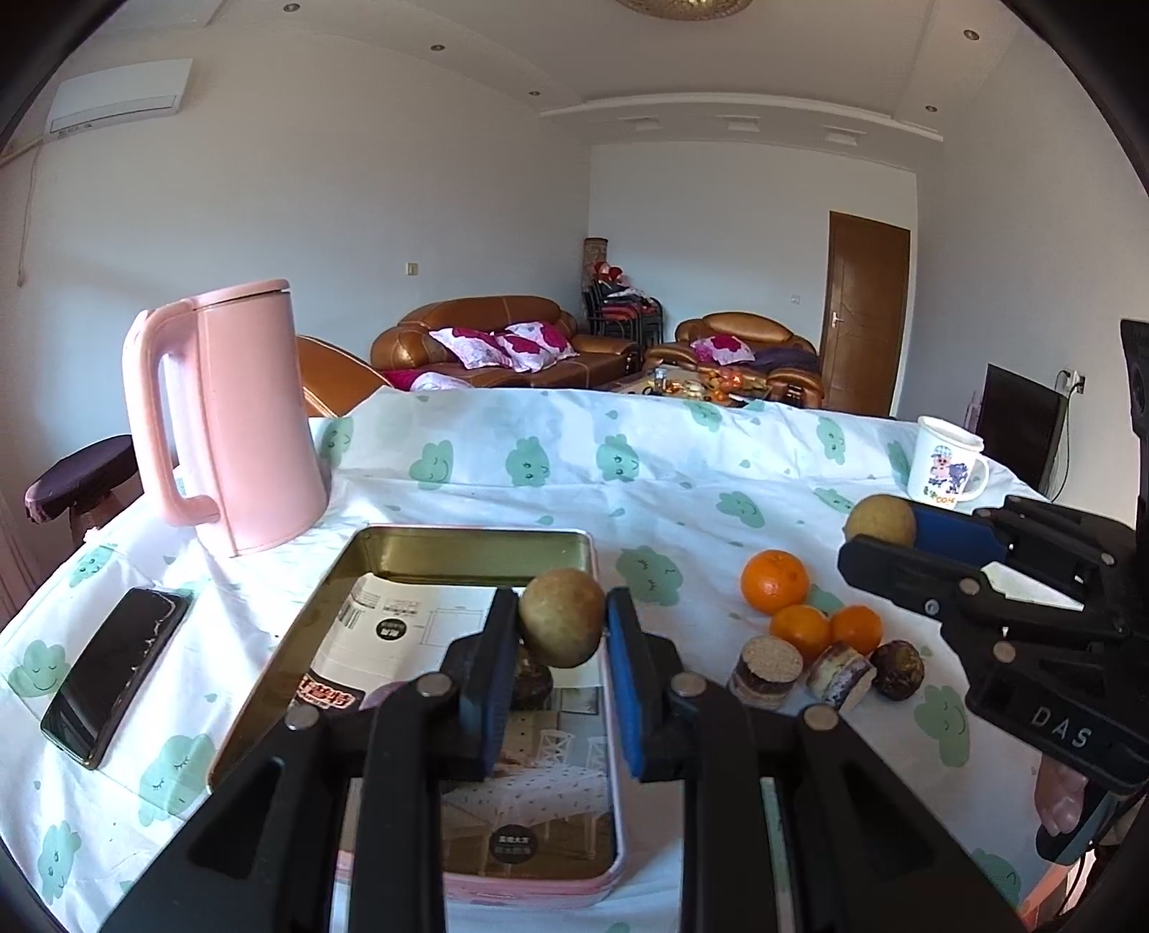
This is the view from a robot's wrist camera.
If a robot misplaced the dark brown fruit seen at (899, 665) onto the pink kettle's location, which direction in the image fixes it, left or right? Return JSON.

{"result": "right"}

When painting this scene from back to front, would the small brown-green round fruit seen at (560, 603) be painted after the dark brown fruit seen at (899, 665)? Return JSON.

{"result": "yes"}

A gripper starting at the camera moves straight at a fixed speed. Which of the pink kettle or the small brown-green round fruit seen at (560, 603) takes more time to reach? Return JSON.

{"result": "the pink kettle"}

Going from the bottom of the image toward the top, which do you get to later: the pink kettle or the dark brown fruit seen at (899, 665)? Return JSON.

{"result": "the pink kettle"}

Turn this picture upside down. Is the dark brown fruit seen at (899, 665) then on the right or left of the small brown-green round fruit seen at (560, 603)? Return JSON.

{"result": "left"}

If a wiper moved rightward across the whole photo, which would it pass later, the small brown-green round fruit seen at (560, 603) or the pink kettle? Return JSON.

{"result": "the small brown-green round fruit"}

